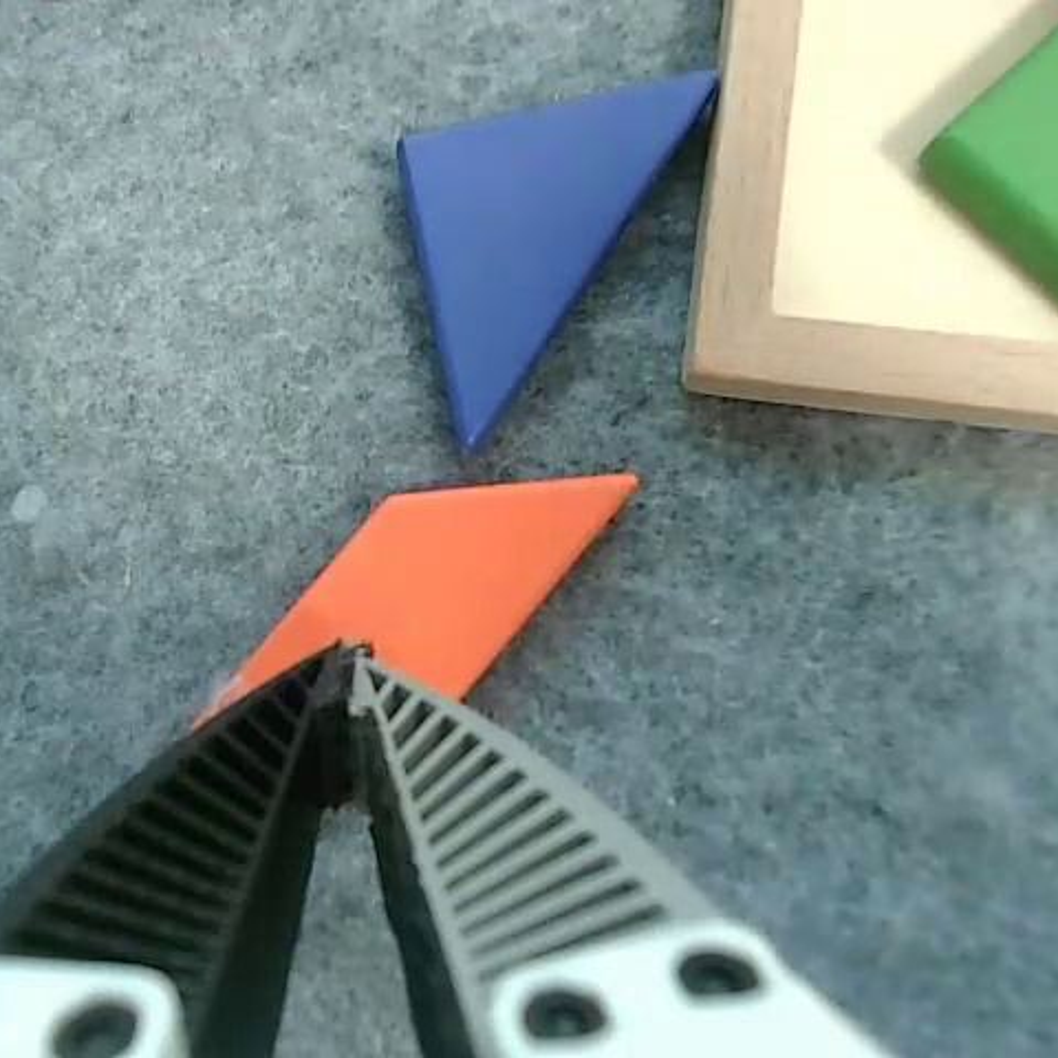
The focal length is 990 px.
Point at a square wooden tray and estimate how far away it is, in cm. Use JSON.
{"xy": [849, 292], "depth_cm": 13.9}
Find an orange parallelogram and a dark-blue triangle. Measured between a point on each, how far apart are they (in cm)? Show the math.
Orange parallelogram: at (441, 574), depth ≈ 13.2 cm
Dark-blue triangle: at (521, 199), depth ≈ 14.0 cm
Difference in the image plane ≈ 5.3 cm
Depth difference = 14.0 - 13.2 = 0.8 cm
Distance = √(difference in the image plane² + depth difference²) = √(5.3² + 0.8²) = 5.4 cm
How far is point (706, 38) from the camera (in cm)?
15.0
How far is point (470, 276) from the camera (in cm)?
13.9
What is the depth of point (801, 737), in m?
0.132
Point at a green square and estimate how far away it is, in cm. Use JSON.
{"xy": [1019, 164], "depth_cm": 13.1}
